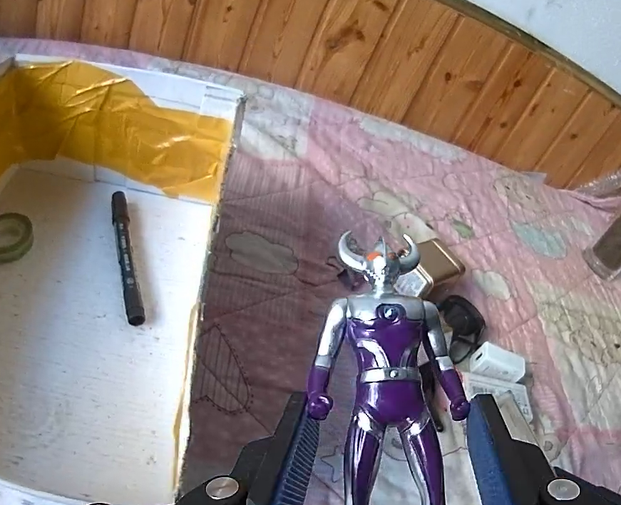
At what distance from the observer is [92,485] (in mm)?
209

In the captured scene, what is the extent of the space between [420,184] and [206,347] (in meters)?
0.368

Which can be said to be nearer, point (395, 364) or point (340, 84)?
point (395, 364)

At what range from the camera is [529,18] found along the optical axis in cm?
54.4

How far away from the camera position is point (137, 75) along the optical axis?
12.36 inches

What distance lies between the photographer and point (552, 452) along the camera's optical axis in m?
0.310

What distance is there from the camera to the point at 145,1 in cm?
53.4

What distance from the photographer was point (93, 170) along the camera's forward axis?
372 mm

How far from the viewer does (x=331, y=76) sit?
2.060 feet

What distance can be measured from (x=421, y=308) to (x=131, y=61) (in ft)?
1.944

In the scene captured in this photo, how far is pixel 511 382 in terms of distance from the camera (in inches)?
13.60

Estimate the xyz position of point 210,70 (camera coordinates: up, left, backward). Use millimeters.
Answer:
(265, 154, -600)

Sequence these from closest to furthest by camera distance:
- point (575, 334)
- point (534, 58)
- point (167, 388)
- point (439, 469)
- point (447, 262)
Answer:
point (439, 469), point (167, 388), point (447, 262), point (575, 334), point (534, 58)

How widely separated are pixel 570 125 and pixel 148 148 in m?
0.678

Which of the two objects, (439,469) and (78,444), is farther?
(78,444)

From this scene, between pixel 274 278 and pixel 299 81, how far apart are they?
0.387 meters

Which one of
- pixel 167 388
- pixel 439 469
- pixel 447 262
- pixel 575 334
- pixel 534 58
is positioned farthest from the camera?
pixel 534 58

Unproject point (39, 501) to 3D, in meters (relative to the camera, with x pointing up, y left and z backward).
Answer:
(-0.134, 0.165, -0.190)

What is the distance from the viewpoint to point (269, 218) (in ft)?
1.376

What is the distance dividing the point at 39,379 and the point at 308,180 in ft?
1.085

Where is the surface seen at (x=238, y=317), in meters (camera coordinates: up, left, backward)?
(-0.048, 0.055, -0.330)

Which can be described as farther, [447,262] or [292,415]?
[447,262]

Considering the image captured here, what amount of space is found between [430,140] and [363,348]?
0.606 metres
